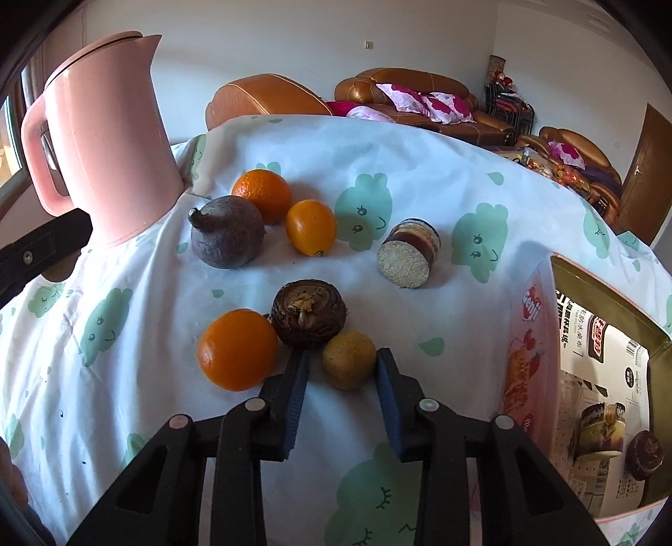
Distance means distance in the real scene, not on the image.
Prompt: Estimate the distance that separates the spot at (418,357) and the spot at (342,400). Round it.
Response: About 5 centimetres

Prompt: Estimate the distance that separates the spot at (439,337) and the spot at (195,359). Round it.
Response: About 14 centimetres

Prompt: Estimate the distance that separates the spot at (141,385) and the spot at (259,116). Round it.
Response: About 27 centimetres

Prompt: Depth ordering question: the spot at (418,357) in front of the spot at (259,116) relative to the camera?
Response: Yes

